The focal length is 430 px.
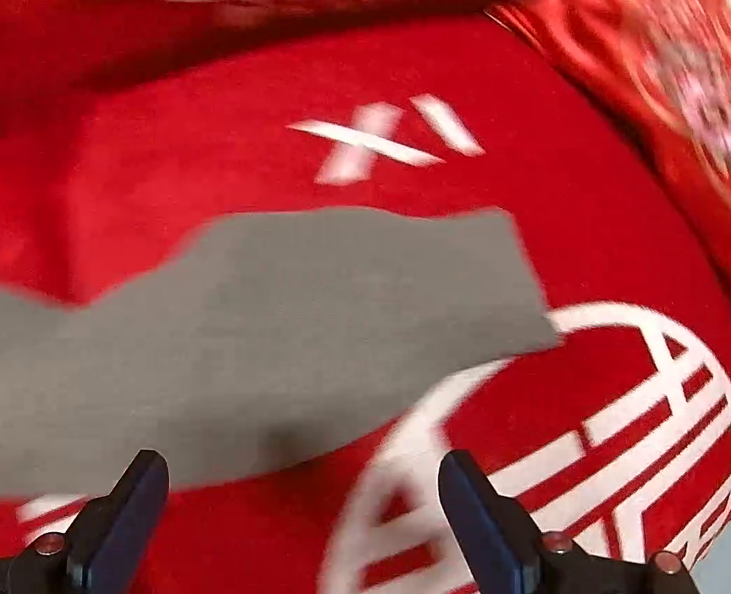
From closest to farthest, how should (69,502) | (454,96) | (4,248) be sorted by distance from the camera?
(69,502), (4,248), (454,96)

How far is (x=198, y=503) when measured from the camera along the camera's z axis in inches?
6.33

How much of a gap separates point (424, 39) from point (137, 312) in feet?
0.905

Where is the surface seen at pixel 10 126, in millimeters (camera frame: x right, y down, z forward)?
(-229, -126, 196)

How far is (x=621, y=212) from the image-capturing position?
233 mm

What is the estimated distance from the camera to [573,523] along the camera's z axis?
0.170m

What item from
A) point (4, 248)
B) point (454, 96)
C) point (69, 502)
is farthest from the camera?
point (454, 96)

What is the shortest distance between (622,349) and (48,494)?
307mm

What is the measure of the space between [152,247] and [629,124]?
33.1 centimetres

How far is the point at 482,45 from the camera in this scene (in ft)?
0.942

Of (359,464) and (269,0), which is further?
(269,0)

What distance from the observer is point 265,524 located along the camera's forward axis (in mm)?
160

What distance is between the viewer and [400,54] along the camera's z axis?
0.891 feet

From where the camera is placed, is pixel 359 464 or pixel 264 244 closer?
pixel 359 464

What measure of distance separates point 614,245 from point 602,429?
4.20 inches

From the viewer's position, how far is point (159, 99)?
0.246m

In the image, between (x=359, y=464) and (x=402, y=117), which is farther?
(x=402, y=117)

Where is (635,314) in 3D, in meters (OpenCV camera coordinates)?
(0.156, 0.005, 0.210)

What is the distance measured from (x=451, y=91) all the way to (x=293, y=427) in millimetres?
229

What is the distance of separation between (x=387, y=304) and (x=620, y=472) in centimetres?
15.1

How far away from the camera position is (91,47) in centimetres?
19.7

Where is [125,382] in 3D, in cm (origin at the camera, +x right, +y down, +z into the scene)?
(-11.3, 3.9, 17.6)

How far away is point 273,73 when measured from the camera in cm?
25.7
